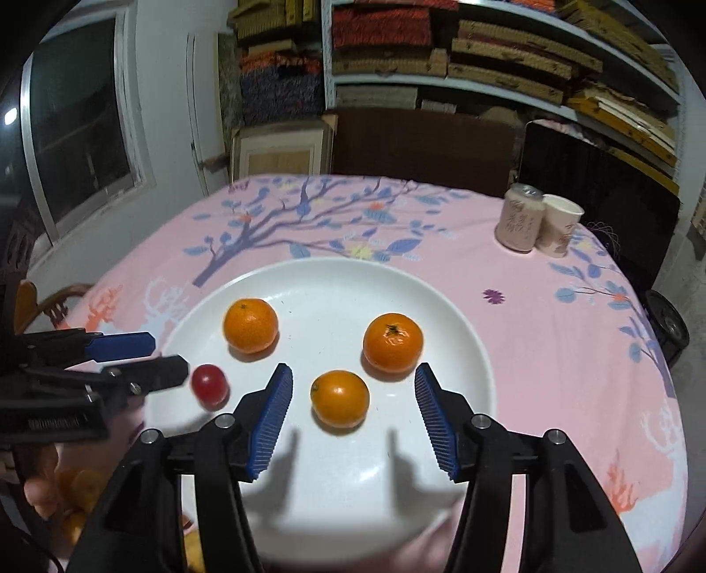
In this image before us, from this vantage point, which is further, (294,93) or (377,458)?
(294,93)

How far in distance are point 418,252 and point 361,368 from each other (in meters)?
0.193

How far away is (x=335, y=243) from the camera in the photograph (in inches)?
14.31

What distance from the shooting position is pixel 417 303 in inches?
9.36

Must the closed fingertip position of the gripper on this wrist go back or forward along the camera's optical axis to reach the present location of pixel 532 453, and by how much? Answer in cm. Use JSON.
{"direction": "back", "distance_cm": 7.2}

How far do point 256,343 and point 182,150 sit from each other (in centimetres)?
146.0

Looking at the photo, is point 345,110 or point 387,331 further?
point 345,110

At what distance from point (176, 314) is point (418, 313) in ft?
0.872

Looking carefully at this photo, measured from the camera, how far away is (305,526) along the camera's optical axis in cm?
11.9

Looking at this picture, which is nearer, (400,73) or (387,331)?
(387,331)

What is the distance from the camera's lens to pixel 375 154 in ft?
3.761

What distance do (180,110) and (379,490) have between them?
163.8cm

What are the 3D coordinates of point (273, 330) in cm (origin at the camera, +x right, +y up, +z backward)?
(-6.6, -2.4, -21.1)

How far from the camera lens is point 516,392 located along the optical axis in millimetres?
191

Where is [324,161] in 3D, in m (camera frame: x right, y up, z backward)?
(-0.150, 0.673, -1.191)

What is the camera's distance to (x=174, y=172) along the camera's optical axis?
3.551ft

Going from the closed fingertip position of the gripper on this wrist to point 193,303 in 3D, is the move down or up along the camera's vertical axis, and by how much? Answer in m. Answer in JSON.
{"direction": "up", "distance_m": 0.034}

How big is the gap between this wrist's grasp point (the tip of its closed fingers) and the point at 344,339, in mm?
104

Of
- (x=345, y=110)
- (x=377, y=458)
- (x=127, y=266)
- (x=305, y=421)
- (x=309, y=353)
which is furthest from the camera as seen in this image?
(x=345, y=110)

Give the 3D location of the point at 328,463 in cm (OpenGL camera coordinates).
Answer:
(-1.7, -10.7, -15.5)

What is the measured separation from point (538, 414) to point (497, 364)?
0.201ft

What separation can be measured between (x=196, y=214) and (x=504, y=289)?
55.3 cm

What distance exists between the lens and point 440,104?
3.164 feet

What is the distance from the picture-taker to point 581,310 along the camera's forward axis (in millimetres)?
251

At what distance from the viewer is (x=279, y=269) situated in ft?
0.868

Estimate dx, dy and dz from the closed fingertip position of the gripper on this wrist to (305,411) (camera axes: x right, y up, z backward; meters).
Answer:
(-0.037, -0.044, -0.056)

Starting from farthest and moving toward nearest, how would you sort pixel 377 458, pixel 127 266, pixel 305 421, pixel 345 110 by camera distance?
pixel 345 110, pixel 127 266, pixel 305 421, pixel 377 458
